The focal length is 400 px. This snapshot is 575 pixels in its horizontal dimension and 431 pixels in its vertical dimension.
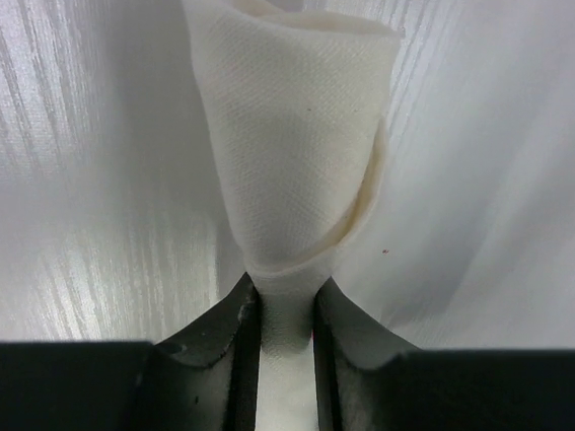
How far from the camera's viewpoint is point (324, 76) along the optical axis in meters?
0.099

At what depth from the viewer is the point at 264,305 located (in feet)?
0.341

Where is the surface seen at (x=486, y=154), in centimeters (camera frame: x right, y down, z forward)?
(8.4, -2.6, 16.8)

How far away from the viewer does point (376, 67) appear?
0.104 meters

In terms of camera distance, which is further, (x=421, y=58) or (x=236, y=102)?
(x=421, y=58)

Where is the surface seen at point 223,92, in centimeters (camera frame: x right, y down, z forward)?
(-1.7, -3.2, 10.5)

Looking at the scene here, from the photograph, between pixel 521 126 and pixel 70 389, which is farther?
pixel 521 126

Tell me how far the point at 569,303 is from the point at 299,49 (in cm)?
32.4

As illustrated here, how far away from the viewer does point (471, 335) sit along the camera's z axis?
28.4 centimetres

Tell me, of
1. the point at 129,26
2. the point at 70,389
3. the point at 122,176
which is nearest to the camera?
the point at 70,389

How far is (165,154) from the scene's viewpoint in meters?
0.122

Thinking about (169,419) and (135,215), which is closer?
(169,419)

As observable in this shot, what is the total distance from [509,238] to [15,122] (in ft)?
0.746

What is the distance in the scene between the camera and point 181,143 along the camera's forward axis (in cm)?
12.1

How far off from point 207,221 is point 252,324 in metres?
0.063

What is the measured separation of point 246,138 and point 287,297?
5.0cm

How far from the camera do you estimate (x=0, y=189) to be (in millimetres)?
113

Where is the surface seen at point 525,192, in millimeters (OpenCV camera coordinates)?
(118, -12, 194)

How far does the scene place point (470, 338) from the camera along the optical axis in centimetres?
28.6

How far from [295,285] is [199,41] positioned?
0.073 m

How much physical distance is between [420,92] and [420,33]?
0.020 m

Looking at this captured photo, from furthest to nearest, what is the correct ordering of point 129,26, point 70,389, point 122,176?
point 122,176 → point 129,26 → point 70,389

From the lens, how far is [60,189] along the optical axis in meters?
0.118
